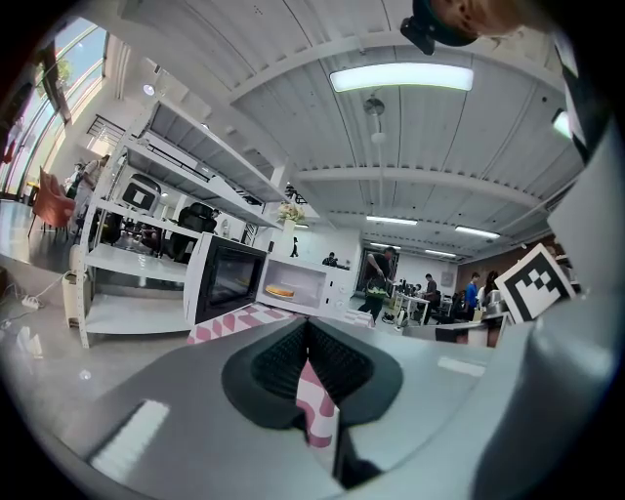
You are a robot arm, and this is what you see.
How far away does pixel <283, 137> sit from the point where this was shot? Answer in m. -> 2.13 m from the camera.
Of pixel <360, 210> and pixel <228, 321>, is the latter farther from the camera? True or false? -> False
Estimate the extra distance from the camera to pixel <271, 203> compared with pixel <264, 186>. Answer in m. -> By about 0.62 m.
Does the camera see pixel <301, 297> from a shorter distance than pixel <359, 186>? True or false? -> True
What's the as-the-crow-flies distance from pixel <228, 321> to pixel <283, 137>? Answer in m. -> I'd say 2.69 m.
Measure how far pixel <264, 186> and pixel <301, 297> are from each other. Answer in m. -> About 1.56 m.
